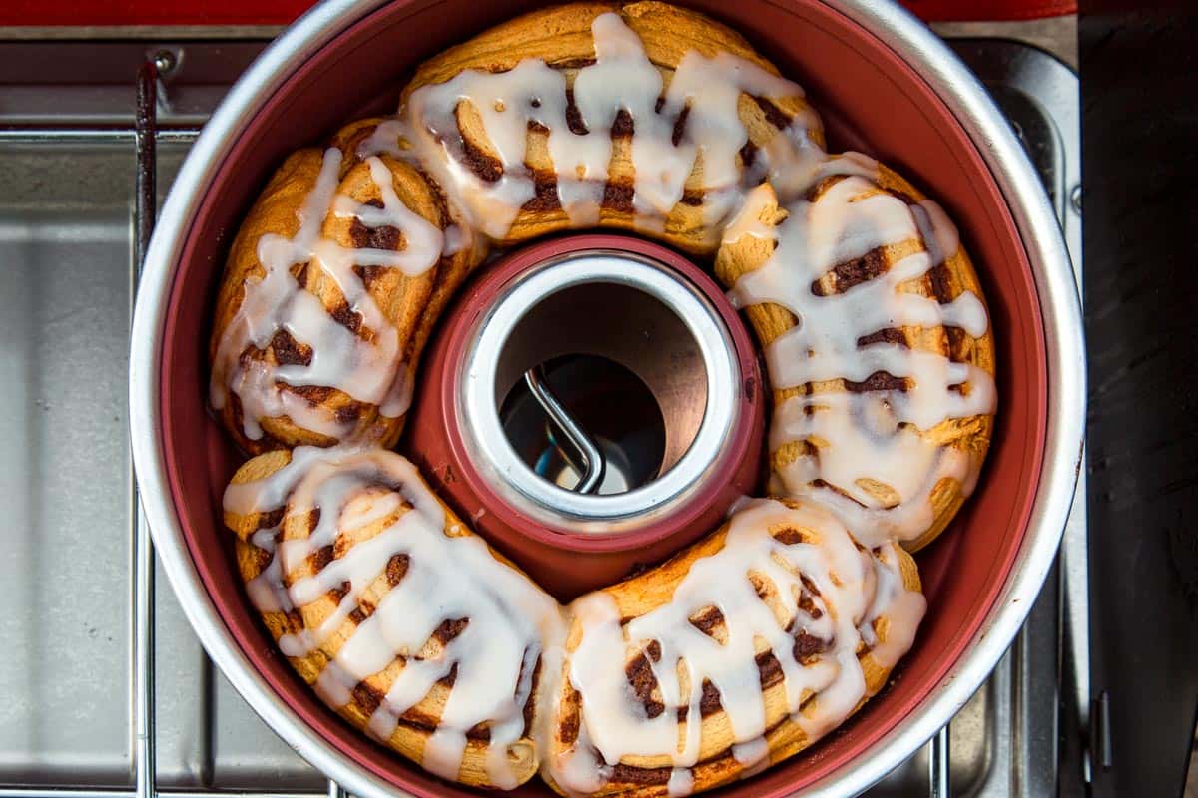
Input: I want to know how far the red mold inner ring located at (540, 539) is from the camera.
1. 18.0 cm 2. 29.2 cm 3. 77.2 cm 4. 47.5 cm
Output: 4
Input: How far away from the viewer does the surface at (837, 22) sit?
1. 9.0 cm 2. 15.6 cm 3. 27.3 cm 4. 47.7 cm
Output: 4
Input: Depth-wise, which is further back, the surface at (766, 419) or the surface at (1121, 152)?
1. the surface at (766, 419) 2. the surface at (1121, 152)
Output: 2
Input: Need depth of the cinnamon roll located at (867, 347) from the camera.
1. 90.6 cm 2. 48.4 cm 3. 25.9 cm
Output: 2
Input: So how far away from us is the surface at (784, 118) in this picture?
1. 49.7 cm 2. 27.8 cm 3. 88.9 cm
Output: 1
